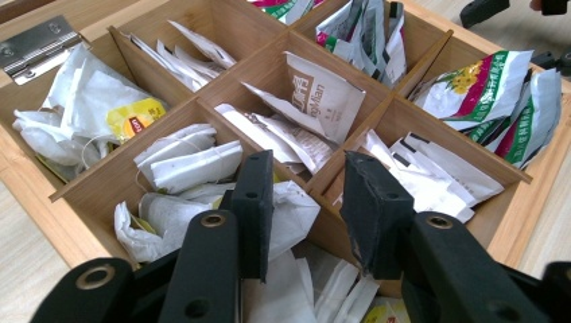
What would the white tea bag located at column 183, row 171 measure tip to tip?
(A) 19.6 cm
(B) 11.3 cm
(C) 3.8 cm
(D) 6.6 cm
C
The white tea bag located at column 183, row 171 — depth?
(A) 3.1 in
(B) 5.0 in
B
